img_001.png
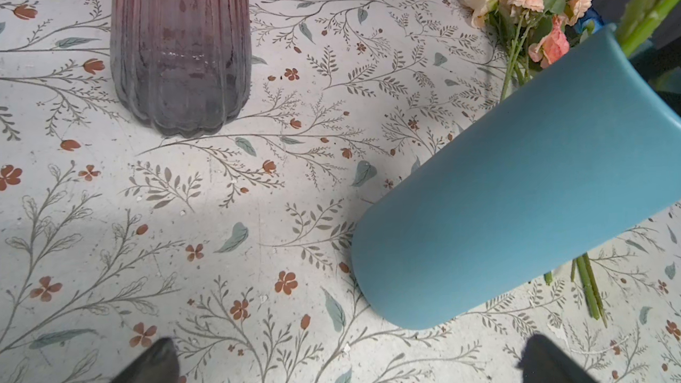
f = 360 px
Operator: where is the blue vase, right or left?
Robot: right
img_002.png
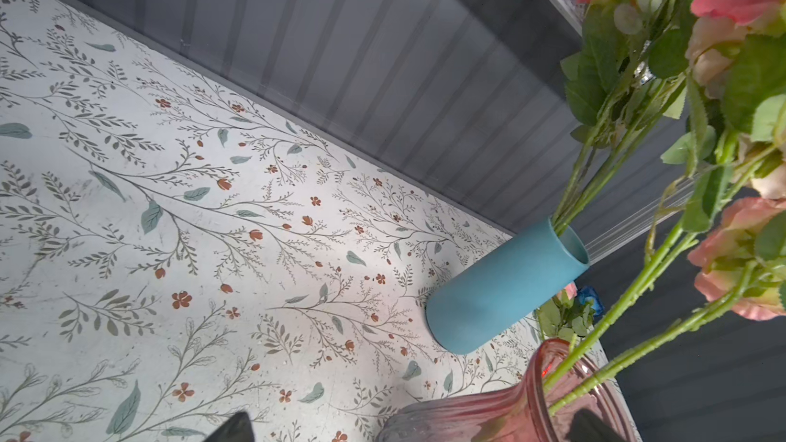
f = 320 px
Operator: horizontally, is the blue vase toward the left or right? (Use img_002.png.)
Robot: right
